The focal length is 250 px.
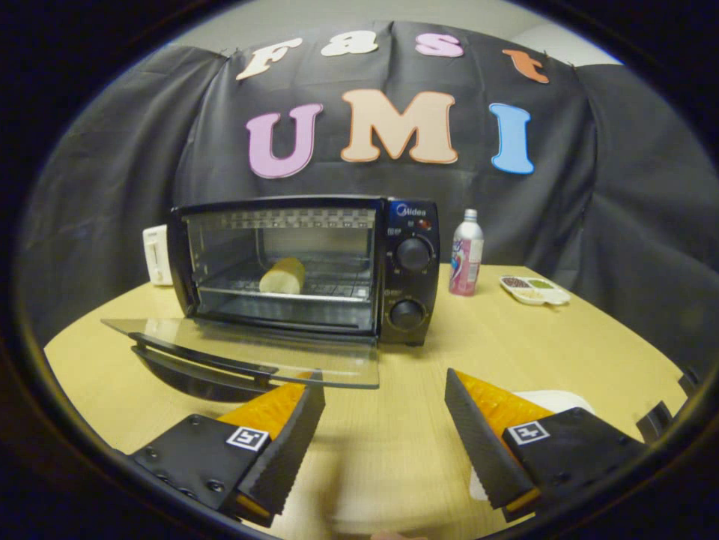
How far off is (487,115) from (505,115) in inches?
2.82

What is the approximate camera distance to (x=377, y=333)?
297mm

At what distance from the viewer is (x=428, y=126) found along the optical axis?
60.2 cm

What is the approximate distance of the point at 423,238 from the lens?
0.24 metres

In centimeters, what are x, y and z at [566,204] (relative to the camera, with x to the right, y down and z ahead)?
(74.7, -29.3, 63.0)

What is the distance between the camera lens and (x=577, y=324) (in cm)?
31.5

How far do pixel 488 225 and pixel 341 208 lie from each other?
0.64 meters

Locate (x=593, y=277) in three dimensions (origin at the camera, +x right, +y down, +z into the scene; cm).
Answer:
(85.9, 2.1, 59.6)

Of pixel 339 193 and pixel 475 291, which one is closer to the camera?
pixel 475 291

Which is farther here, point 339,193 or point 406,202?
point 339,193

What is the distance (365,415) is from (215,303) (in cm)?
28.9

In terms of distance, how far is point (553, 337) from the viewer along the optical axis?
0.29 meters

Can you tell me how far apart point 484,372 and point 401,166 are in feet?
2.14

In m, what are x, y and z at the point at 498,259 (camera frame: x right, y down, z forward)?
(0.470, -0.044, 0.740)

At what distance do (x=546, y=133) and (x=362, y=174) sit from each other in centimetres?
68.9

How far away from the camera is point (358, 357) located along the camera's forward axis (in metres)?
0.29

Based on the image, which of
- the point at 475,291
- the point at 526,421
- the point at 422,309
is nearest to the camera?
the point at 526,421

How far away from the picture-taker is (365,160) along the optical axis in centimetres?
67.4

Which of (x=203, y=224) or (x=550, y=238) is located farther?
(x=550, y=238)

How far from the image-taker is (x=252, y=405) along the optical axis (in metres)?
0.10

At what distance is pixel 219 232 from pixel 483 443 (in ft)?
1.38

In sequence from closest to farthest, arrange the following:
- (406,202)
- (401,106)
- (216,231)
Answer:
1. (406,202)
2. (216,231)
3. (401,106)

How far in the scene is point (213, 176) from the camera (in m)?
0.78
